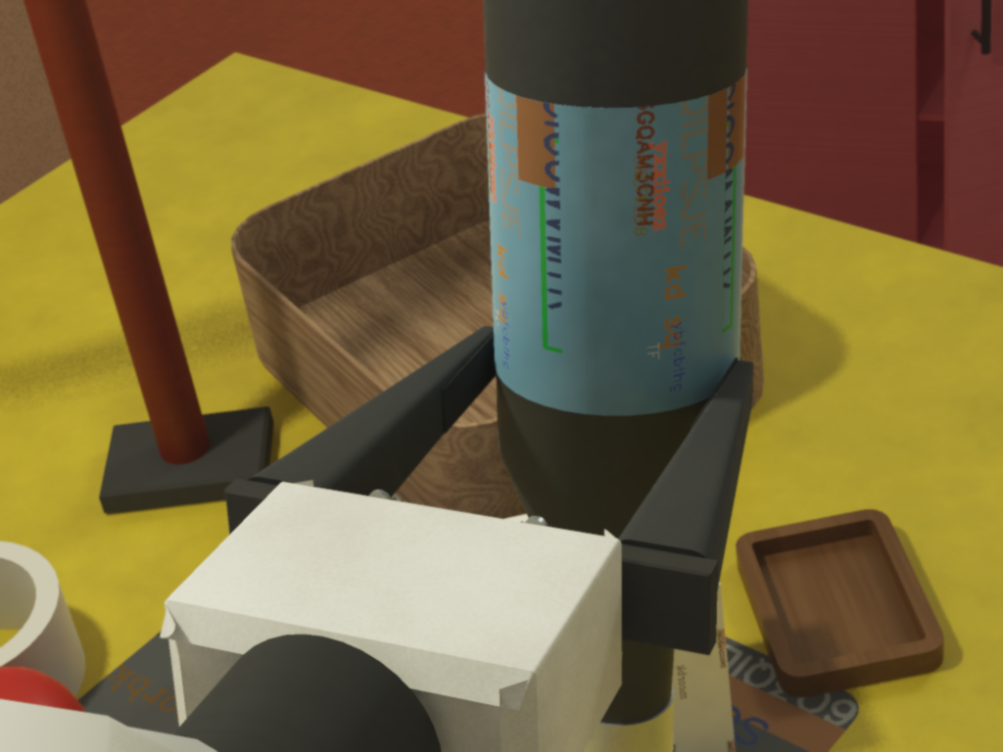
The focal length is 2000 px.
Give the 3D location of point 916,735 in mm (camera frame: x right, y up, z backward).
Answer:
(175, -152, -841)

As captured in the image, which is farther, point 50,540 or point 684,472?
point 50,540

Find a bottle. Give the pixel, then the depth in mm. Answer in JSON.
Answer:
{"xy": [612, 264], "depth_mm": 449}

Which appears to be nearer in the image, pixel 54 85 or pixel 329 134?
pixel 54 85

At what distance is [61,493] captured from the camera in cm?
104.8

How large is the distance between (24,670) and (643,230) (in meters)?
0.495

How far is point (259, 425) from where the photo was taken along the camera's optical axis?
1.048 meters

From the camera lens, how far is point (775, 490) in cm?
97.7

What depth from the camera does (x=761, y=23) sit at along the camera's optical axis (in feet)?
8.280

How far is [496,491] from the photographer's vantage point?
0.954 metres

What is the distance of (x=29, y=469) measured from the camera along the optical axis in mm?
1069

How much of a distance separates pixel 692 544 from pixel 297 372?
690mm

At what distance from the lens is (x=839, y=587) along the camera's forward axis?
91.3 cm

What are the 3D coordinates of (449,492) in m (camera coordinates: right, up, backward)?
(-0.025, -0.056, -0.959)

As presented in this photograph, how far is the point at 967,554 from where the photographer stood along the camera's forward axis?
36.37 inches

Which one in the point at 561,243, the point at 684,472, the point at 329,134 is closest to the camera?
the point at 684,472

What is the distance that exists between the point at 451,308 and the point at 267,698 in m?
0.806

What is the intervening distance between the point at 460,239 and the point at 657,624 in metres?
0.806
